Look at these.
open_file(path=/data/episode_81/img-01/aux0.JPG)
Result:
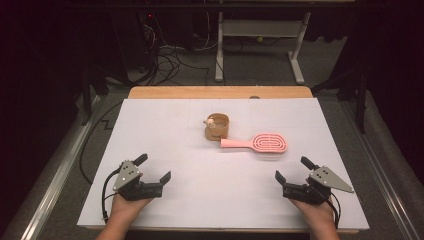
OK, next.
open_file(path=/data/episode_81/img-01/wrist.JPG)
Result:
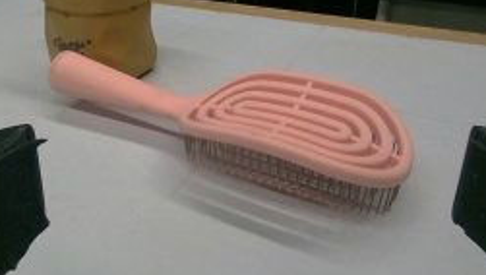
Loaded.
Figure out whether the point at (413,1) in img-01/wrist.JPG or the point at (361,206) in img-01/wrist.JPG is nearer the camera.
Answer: The point at (361,206) in img-01/wrist.JPG
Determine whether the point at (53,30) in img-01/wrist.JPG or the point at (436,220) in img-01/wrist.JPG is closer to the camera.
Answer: The point at (436,220) in img-01/wrist.JPG
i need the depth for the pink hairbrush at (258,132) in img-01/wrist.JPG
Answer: ~20.3 cm
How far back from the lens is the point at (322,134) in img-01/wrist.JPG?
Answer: ~19.9 cm
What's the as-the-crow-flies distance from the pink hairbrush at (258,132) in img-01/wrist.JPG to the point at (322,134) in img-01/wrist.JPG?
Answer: ~3.0 cm
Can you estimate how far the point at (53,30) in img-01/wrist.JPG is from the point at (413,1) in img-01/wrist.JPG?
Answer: ~154.7 cm
